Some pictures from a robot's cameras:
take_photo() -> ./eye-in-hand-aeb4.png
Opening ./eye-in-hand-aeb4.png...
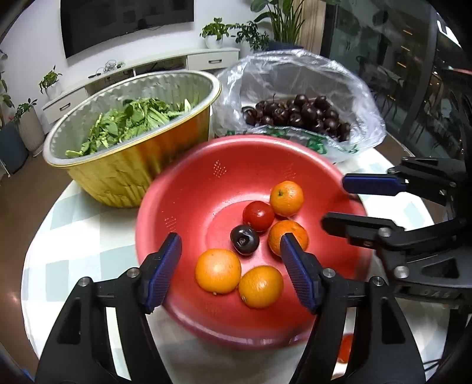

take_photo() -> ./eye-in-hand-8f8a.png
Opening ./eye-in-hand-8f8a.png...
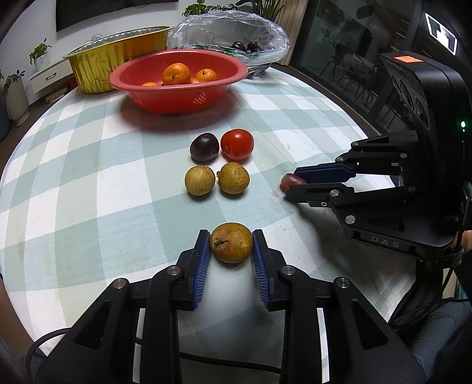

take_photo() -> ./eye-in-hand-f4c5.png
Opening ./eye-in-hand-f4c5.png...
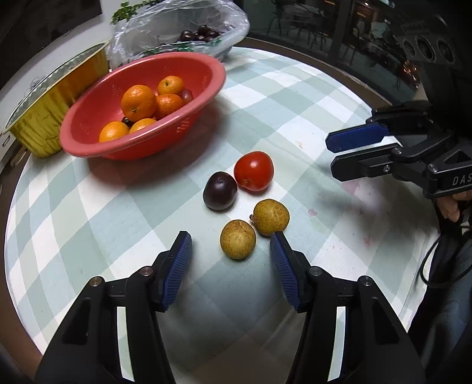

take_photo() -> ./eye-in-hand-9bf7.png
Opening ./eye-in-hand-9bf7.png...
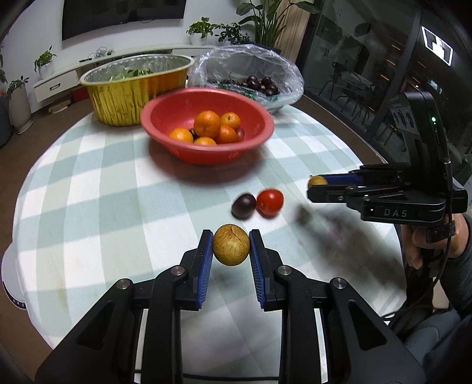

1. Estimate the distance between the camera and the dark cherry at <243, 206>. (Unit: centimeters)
The dark cherry at <243, 206> sits about 19.6 centimeters away.
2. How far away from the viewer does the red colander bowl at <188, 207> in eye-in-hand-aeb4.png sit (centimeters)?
17.6 centimeters from the camera.
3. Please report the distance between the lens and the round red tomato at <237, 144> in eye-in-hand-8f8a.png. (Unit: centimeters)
Its depth is about 16.9 centimeters.
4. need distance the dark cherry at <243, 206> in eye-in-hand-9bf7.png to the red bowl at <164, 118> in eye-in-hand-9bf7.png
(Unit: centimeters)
Close to 19.8 centimeters.
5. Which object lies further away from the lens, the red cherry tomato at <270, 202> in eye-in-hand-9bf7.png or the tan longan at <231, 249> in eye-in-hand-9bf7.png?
The red cherry tomato, I'd say.
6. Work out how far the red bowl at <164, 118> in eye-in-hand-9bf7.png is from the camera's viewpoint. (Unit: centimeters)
Maybe 27.3 centimeters.
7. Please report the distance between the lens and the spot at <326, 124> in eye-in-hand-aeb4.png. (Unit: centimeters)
It's roughly 26.0 centimeters from the lens.
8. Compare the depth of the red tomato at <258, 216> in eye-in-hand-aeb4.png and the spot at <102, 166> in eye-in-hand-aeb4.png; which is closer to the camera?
The spot at <102, 166> in eye-in-hand-aeb4.png is nearer the lens.
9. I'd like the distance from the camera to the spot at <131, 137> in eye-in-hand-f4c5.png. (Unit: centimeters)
Its depth is about 10.9 centimeters.
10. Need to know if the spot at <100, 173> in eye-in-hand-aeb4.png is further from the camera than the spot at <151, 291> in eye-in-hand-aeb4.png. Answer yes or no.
yes
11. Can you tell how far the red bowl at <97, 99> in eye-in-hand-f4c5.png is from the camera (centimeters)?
The red bowl at <97, 99> in eye-in-hand-f4c5.png sits about 17.6 centimeters away.
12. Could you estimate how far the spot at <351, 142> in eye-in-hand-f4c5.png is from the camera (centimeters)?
12.7 centimeters.
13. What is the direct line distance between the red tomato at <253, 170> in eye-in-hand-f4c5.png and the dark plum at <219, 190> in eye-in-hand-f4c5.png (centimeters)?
The distance is about 3.0 centimeters.
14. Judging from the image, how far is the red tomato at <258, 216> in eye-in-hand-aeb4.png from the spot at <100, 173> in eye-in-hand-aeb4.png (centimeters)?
Straight line: 15.4 centimeters.
